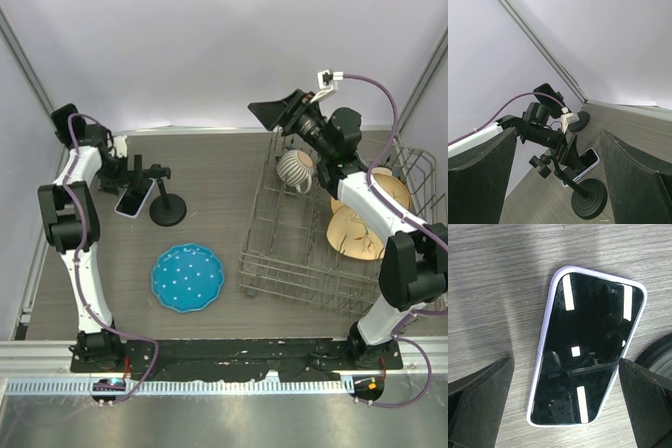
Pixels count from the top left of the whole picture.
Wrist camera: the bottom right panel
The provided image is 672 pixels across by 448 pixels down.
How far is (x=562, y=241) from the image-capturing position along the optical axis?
119 millimetres

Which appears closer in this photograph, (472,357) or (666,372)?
(472,357)

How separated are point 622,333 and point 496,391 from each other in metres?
0.103

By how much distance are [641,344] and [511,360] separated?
4.70 inches

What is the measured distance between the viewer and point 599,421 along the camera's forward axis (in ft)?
0.701

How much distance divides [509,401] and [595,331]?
0.104 metres

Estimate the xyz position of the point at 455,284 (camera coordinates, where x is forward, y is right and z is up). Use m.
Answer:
(0.120, -0.067, 0.033)

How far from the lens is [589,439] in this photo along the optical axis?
0.741 ft

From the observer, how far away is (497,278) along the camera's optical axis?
0.403 feet

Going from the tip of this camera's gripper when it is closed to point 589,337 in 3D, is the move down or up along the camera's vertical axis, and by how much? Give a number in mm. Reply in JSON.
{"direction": "up", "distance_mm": 18}

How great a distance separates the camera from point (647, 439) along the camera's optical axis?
3.56 inches

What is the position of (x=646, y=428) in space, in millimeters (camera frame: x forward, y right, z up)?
(90, 44, -47)

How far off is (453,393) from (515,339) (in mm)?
75

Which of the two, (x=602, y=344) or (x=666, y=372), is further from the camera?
(x=666, y=372)

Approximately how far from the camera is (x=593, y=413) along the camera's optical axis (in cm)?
18.8

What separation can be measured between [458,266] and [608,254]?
0.100 meters

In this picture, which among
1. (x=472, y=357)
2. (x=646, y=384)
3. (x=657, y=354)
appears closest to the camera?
(x=646, y=384)

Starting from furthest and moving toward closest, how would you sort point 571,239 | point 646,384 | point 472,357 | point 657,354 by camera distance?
1. point 657,354
2. point 472,357
3. point 571,239
4. point 646,384

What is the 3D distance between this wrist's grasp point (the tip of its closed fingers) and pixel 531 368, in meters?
0.033

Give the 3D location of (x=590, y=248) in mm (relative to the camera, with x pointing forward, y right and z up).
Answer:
(125, 21, 60)

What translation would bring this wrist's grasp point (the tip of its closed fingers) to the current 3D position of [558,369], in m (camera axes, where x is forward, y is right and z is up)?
(0.005, -0.005, -0.009)

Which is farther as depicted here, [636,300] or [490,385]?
[636,300]

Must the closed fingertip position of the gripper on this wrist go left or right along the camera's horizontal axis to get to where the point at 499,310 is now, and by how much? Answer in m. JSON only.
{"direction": "left", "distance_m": 0.047}

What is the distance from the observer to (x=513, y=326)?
140 millimetres

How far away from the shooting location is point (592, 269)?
131 mm

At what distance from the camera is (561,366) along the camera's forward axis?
0.501ft

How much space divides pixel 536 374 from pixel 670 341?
12.7 centimetres
